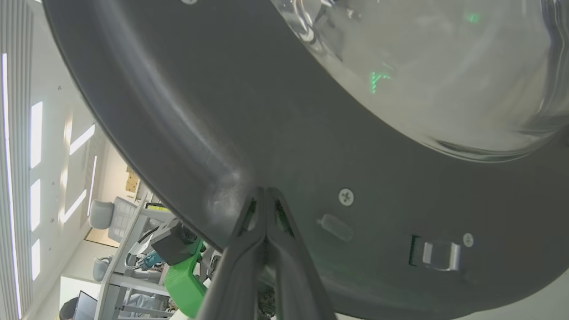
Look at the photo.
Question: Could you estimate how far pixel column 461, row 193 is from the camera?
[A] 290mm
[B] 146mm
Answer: B

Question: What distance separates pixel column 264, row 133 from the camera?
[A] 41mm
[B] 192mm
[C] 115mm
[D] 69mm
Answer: C

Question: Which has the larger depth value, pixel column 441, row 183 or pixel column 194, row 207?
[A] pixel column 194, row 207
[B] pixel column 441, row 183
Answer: B

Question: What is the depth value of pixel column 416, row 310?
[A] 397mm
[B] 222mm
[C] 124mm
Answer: C

